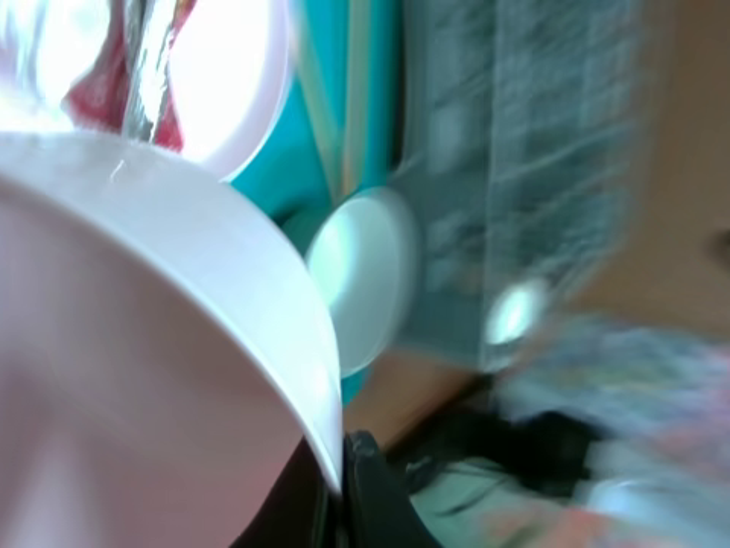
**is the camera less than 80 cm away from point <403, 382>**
yes

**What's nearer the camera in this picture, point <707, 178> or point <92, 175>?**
It looks like point <92, 175> is nearer.

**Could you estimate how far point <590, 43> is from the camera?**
That's 69.7 cm.

